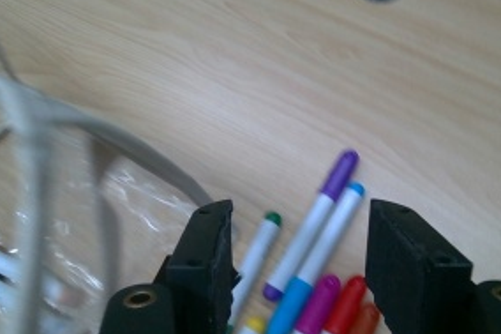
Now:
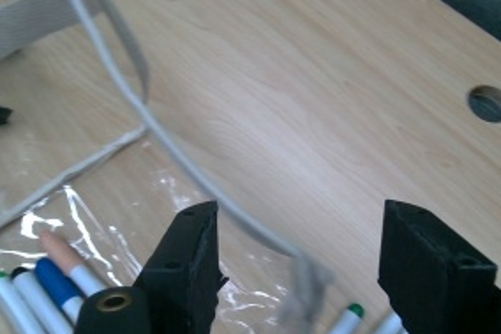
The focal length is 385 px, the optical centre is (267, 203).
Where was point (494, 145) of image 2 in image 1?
[390, 24]
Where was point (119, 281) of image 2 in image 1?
[25, 255]
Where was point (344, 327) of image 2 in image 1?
[263, 237]
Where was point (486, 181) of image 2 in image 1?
[387, 60]
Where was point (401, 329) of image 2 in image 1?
[321, 224]
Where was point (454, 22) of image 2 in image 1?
out of view
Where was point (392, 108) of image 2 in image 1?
[278, 15]
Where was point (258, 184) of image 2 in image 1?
[154, 125]
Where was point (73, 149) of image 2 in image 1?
out of view
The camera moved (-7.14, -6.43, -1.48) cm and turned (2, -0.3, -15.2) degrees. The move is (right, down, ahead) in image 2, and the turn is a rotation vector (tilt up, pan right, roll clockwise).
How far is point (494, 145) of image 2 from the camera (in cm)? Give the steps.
Match in image 1: (390, 24)
Lens distortion: small
With the camera's turn undone = (390, 24) rotated by (-2, 0.3, 15.2) degrees = (431, 78)
Shift in y = 78 - 145 = -67 px
Pixels from centre = 78 - 203 = -125 px
Depth = (focal length * move down - pixels from centre * move ahead) / shift = (385 * (-6.43) - (-125) * (-1.48)) / (-67) = (-2475.55 - 185) / (-67) = -2660.55 / (-67) = 39.7 cm
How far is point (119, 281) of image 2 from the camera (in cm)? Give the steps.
Match in image 1: (25, 255)
Lens distortion: small
With the camera's turn undone = (25, 255) rotated by (-2, 0.3, 15.2) degrees = (20, 203)
Shift in x = 20 - 119 = -99 px
Pixels from centre = 20 - 267 = -247 px
Depth = (focal length * move right - pixels from centre * move ahead) / shift = (385 * (-7.14) - (-247) * (-1.48)) / (-99) = (-2748.9 - 365.56) / (-99) = -3114.46 / (-99) = 31.5 cm
